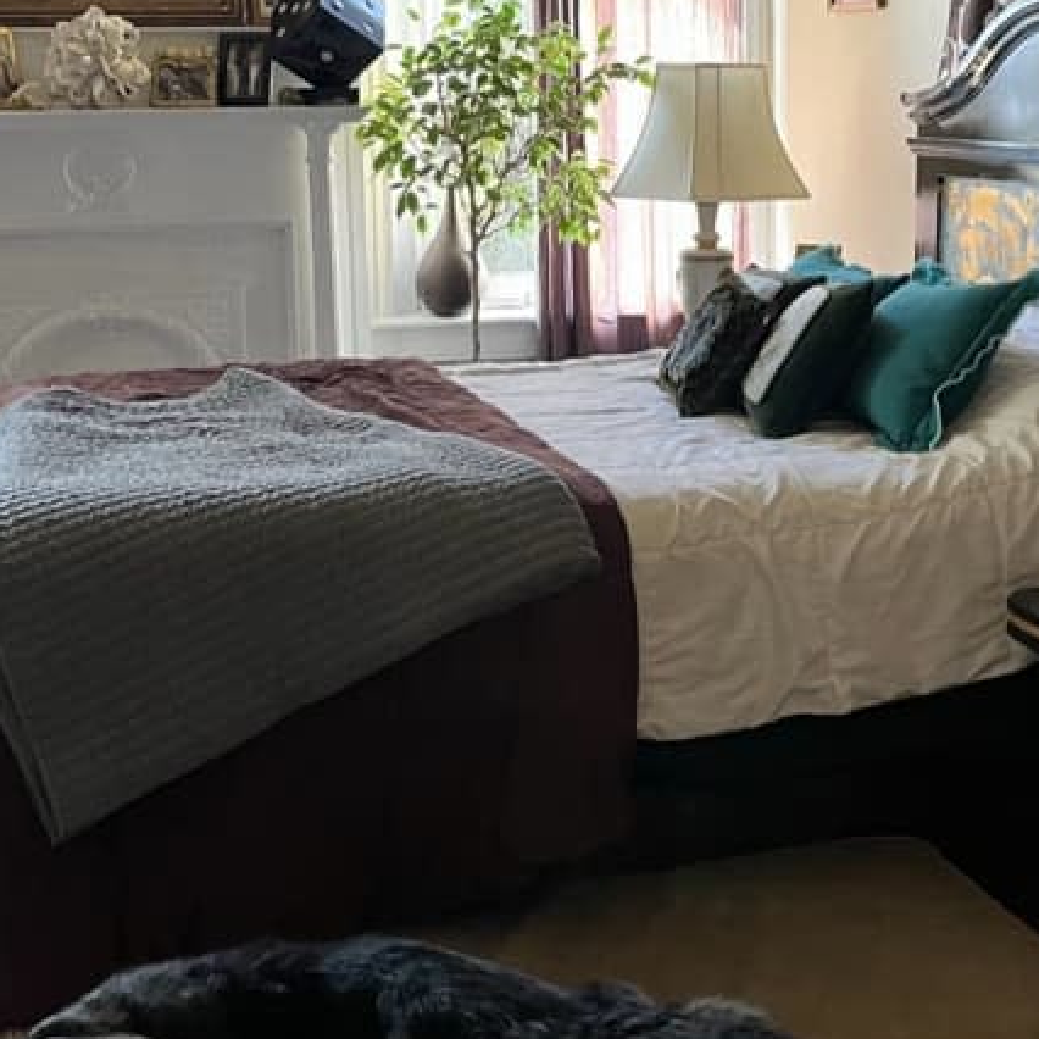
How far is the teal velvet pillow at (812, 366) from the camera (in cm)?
315.0
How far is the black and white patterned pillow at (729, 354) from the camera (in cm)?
340.0
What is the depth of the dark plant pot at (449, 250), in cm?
498.0
